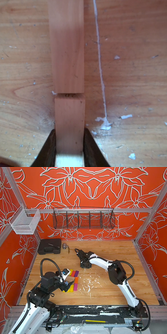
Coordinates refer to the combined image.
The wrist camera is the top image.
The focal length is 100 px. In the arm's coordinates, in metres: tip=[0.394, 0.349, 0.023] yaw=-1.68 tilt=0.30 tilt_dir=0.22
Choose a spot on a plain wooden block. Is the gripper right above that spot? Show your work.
Plain wooden block: pixel (70, 114)
Where the gripper would land: (70, 134)
Error right in the image ≈ 0.000 m
Error up in the image ≈ 0.025 m
Image right, in the arm's axes = (cos(yaw), sin(yaw)) = (cos(-1.68), sin(-1.68)) = (-0.109, -0.994)
Image up, in the arm's axes = (-sin(yaw), cos(yaw)) = (0.994, -0.109)
Move = error right × image right + error up × image up = 0.000 × (-0.109, -0.994) + 0.025 × (0.994, -0.109) = (0.025, -0.003) m
Goal = tip + move = (0.394, 0.349) + (0.025, -0.003) = (0.419, 0.346) m
Length of the move = √(0.025² + (-0.003)²) = 0.025 m
Lined up (within 0.02 m)? 0.025 ≥ 0.02, so no
